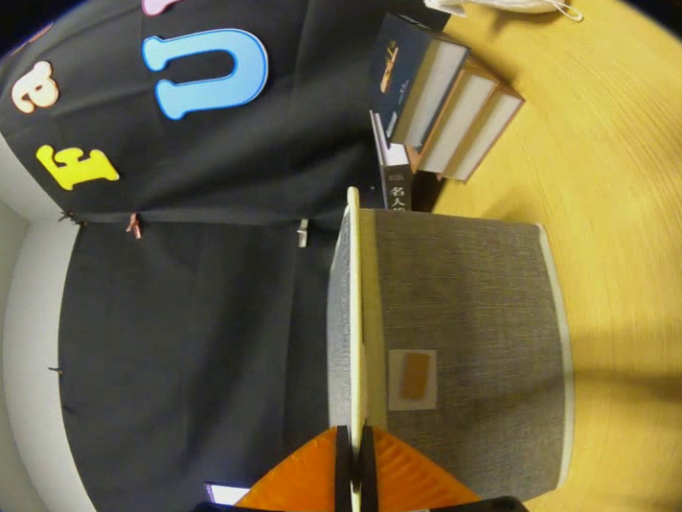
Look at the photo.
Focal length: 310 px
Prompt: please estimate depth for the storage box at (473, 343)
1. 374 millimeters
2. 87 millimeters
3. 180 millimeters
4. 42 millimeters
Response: 3. 180 millimeters

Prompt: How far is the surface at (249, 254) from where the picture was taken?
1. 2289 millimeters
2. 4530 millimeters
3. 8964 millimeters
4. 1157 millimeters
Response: 4. 1157 millimeters

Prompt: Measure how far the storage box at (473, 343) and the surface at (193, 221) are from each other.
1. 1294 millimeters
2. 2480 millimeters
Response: 1. 1294 millimeters

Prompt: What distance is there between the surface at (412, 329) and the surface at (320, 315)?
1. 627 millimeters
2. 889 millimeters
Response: 2. 889 millimeters

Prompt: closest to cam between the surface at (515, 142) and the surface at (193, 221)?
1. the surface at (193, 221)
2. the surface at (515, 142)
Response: 2. the surface at (515, 142)

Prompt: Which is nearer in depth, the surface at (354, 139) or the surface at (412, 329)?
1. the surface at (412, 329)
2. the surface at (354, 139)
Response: 1. the surface at (412, 329)

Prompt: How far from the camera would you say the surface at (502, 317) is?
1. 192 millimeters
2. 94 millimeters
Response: 1. 192 millimeters

